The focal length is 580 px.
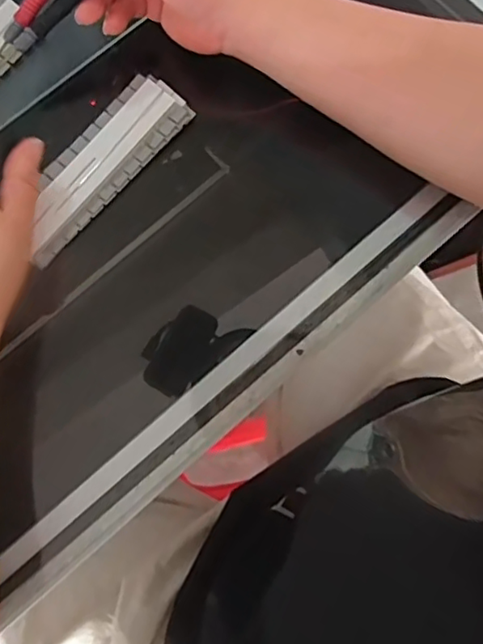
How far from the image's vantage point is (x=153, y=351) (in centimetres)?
67.4

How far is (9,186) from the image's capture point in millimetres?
281

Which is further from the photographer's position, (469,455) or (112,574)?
(112,574)

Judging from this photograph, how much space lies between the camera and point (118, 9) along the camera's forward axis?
0.303 meters

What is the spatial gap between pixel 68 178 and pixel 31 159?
0.105 ft

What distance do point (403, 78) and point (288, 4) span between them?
0.228 ft

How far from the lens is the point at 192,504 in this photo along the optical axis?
0.581 meters

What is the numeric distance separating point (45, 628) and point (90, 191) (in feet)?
1.171

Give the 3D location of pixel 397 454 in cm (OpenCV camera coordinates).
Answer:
(7.0, 6.0, 30.4)

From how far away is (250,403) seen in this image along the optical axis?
0.333 m

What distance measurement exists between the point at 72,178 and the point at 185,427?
0.154 m

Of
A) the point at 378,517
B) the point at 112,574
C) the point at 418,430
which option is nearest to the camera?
the point at 378,517

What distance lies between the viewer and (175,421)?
328mm

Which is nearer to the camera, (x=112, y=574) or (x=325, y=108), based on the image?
(x=325, y=108)

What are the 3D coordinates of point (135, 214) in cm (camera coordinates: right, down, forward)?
(-19.6, -19.9, 104.6)

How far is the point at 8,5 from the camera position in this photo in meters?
0.324

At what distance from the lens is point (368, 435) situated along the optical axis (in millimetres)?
320

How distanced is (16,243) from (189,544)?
1.020 feet

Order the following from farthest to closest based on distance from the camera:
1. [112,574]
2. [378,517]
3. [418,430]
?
1. [112,574]
2. [418,430]
3. [378,517]

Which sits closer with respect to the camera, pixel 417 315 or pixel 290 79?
pixel 290 79

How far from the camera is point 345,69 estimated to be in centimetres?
29.9

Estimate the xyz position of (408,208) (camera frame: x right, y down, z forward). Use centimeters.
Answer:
(9.2, -6.7, 34.7)

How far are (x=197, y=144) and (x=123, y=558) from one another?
70.8cm
